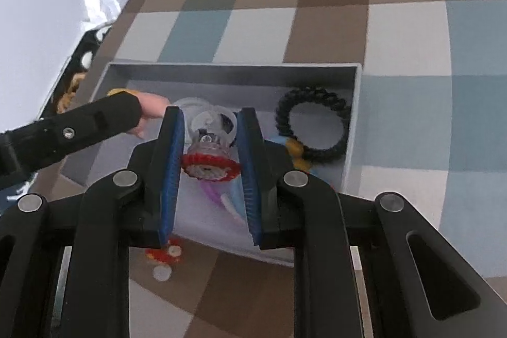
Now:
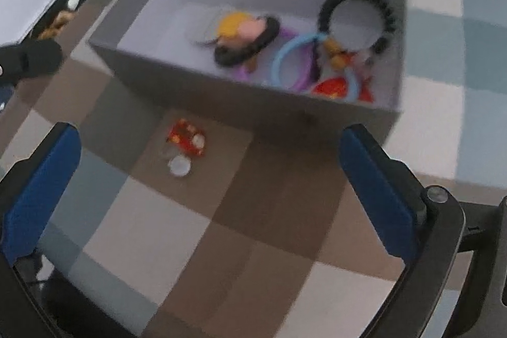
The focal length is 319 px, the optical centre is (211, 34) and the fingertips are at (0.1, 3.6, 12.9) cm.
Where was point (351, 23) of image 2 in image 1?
[314, 113]
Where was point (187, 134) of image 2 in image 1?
[163, 248]
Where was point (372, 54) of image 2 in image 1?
[331, 160]
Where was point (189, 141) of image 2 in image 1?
[166, 252]
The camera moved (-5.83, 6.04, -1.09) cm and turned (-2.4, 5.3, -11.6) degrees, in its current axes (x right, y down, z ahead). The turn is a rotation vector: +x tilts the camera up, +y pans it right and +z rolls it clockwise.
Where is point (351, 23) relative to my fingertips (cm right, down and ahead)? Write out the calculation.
In image 1: (314, 113)
Lens distortion: too large to triangulate
Estimated depth ≈ 20.4 cm
Right of the camera ≈ 9.6 cm
Down from the camera ≈ -0.8 cm
Offset = (right, down, depth) − fingertips = (9.6, -0.8, 20.4) − (0.1, 3.6, 12.9) = (9.5, -4.4, 7.5) cm
Would the fingertips close on that exact spot? no
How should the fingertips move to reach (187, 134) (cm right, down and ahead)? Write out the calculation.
In image 1: (163, 248)
Lens distortion: too large to triangulate
Estimated depth ≈ 18.1 cm
Right of the camera ≈ -1.4 cm
Down from the camera ≈ 5.9 cm
Offset = (right, down, depth) − fingertips = (-1.4, 5.9, 18.1) − (0.1, 3.6, 12.9) = (-1.5, 2.3, 5.2) cm
Would the fingertips close on that exact spot? no
